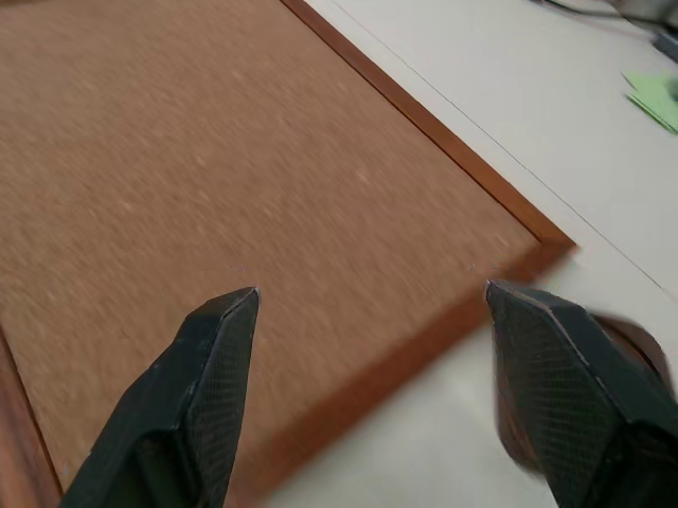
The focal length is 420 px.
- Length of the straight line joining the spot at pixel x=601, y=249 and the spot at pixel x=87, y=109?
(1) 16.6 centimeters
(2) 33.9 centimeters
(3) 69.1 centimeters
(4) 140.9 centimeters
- 2
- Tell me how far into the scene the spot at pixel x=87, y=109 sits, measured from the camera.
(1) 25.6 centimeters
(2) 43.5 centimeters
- 1
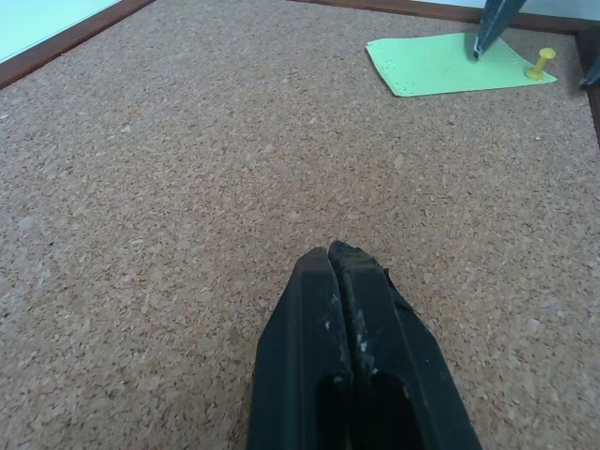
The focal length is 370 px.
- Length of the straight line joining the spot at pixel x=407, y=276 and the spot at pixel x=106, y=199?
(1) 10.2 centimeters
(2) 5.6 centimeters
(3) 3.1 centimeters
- 1
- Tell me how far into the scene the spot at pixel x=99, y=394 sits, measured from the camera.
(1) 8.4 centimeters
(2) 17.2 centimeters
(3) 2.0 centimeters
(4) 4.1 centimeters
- 1
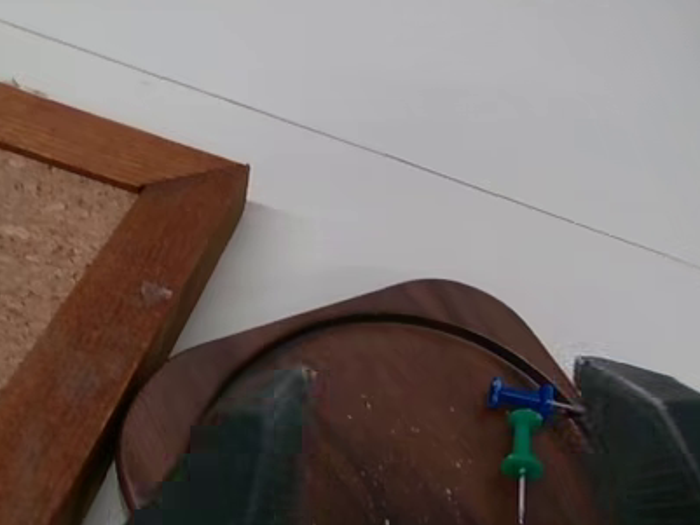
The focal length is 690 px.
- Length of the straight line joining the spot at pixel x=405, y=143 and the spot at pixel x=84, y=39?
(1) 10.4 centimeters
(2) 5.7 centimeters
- 1
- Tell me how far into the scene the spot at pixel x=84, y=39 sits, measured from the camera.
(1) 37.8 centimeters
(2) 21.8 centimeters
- 2
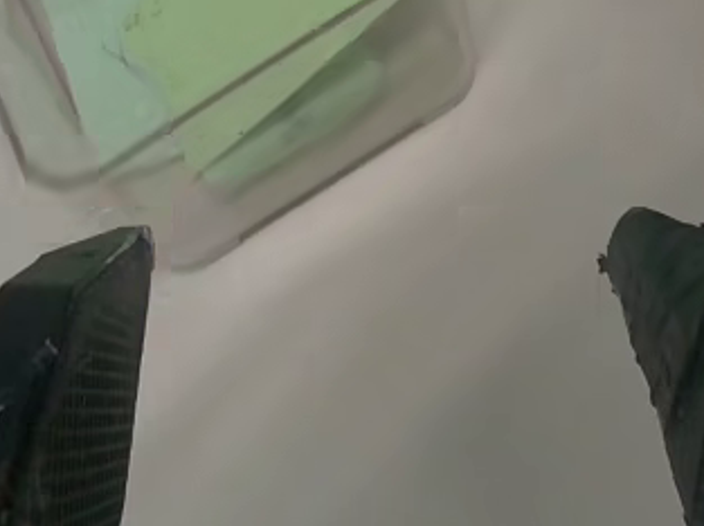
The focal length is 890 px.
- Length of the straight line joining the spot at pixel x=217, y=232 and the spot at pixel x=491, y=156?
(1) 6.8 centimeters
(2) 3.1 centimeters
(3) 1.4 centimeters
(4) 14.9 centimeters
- 1
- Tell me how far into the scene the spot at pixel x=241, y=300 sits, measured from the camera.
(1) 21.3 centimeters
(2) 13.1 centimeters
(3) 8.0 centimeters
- 1
